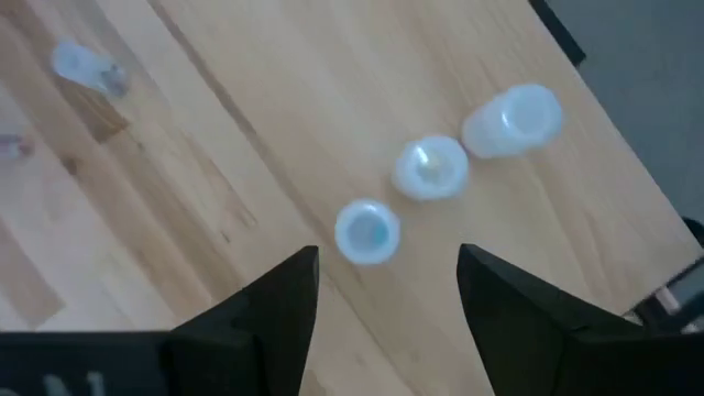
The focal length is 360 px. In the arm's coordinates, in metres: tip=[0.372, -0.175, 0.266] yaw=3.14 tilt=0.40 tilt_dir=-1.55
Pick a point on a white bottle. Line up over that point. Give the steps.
White bottle: at (81, 66)
Spot straight below the gripper: (366, 228)
Gap right in the picture ≈ -0.257 m
Gap up in the picture ≈ 0.148 m
Picture right, in the arm's axes = (cos(yaw), sin(yaw)) = (cos(3.14), sin(3.14)) = (-1.000, 0.002)
Picture up, in the arm's axes = (-sin(yaw), cos(yaw)) = (-0.002, -1.000)
Move = gap right × picture right + gap up × picture up = -0.257 × (-1.000, 0.002) + 0.148 × (-0.002, -1.000) = (0.257, -0.149) m
New position = tip + move = (0.372, -0.175) + (0.257, -0.149) = (0.629, -0.324) m
Distance to move = √(0.257² + (-0.149)²) = 0.297 m
Lined up before the move (within 0.02 m)? 0.297 ≥ 0.02, so no
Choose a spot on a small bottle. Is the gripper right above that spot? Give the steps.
Small bottle: at (514, 124)
Spot straight below the gripper: (366, 228)
Gap right in the picture ≈ 0.074 m
Gap up in the picture ≈ 0.062 m
Picture right, in the arm's axes = (cos(yaw), sin(yaw)) = (cos(3.14), sin(3.14)) = (-1.000, 0.002)
Picture up, in the arm's axes = (-sin(yaw), cos(yaw)) = (-0.002, -1.000)
Move = gap right × picture right + gap up × picture up = 0.074 × (-1.000, 0.002) + 0.062 × (-0.002, -1.000) = (-0.074, -0.062) m
New position = tip + move = (0.372, -0.175) + (-0.074, -0.062) = (0.298, -0.237) m
Distance to move = √((-0.074)² + (-0.062)²) = 0.097 m
Lined up (within 0.02 m)? 0.097 ≥ 0.02, so no
